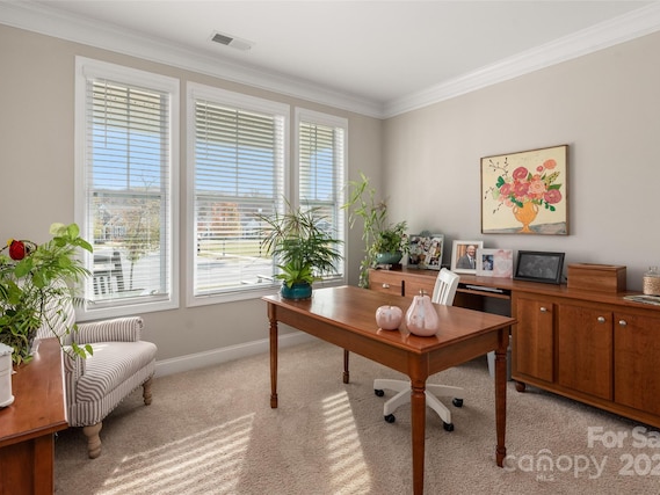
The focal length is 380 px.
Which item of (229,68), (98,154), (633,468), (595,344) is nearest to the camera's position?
(633,468)

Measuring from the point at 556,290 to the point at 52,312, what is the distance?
3428mm

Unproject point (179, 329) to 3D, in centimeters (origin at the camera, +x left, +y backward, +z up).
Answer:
(132, -337, -72)

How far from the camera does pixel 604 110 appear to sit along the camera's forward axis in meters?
2.86

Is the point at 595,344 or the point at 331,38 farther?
the point at 331,38

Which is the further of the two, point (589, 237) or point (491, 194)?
point (491, 194)

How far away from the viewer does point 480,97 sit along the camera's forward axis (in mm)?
3670

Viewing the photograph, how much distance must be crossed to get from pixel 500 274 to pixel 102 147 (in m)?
3.45

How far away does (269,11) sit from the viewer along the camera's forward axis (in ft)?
8.77

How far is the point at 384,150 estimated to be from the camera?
4.71 meters

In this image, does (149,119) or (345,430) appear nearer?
(345,430)

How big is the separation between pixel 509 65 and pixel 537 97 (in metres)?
0.41

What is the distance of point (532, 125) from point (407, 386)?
2.46 meters

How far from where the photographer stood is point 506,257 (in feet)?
11.0

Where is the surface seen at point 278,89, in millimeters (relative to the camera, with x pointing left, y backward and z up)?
(508, -3824, 1578)

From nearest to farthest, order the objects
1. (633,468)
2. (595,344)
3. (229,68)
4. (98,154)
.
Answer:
(633,468)
(595,344)
(98,154)
(229,68)

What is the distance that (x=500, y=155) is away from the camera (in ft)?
11.5

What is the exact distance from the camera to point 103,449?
7.16ft

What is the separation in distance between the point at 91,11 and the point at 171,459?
3005 mm

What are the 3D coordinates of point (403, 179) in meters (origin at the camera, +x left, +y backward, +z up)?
(-0.86, -4.47, 0.81)

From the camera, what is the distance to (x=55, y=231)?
1.54m

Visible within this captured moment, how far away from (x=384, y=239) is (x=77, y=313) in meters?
2.80

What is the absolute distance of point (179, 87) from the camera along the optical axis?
3.29 metres
